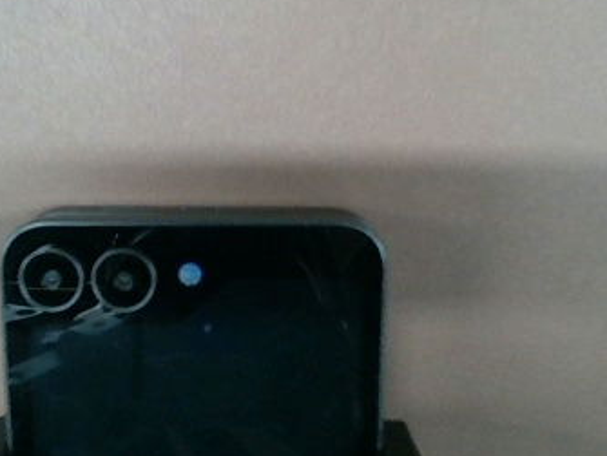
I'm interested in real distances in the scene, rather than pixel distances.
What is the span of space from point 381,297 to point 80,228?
58 mm

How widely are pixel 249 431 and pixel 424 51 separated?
0.084 m

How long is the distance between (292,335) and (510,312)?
52 mm

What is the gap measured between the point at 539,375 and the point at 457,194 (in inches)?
1.78

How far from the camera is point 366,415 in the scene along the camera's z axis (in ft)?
0.454

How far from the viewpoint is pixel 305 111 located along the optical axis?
0.144m

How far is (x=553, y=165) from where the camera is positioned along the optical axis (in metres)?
0.152

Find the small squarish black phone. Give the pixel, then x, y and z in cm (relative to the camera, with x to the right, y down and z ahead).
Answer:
(196, 353), at (-2.0, 2.4, 13.3)

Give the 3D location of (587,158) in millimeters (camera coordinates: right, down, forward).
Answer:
(60, -15, 152)

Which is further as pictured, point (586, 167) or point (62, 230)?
point (586, 167)

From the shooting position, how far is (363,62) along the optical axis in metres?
0.143

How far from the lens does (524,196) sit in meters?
0.152

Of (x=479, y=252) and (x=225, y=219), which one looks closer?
(x=225, y=219)

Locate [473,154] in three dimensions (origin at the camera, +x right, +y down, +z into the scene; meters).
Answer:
(0.035, -0.016, 0.149)

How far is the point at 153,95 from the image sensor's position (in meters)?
0.140

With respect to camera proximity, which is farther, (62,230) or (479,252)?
(479,252)

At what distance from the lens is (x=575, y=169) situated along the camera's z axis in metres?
0.152

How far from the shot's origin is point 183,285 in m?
0.129
